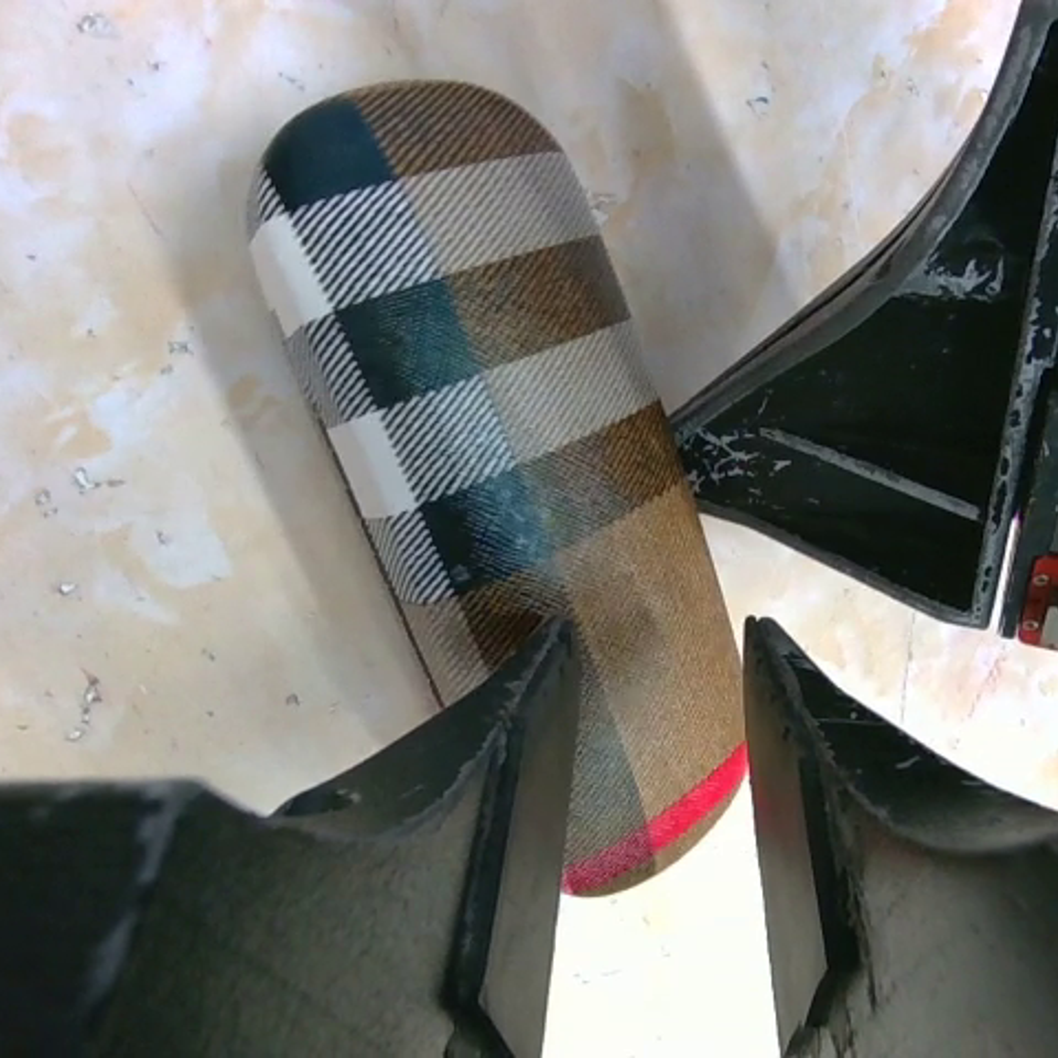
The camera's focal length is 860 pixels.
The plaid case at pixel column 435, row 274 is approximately 0.059 meters in width.
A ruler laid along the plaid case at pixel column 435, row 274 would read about 0.149 meters.
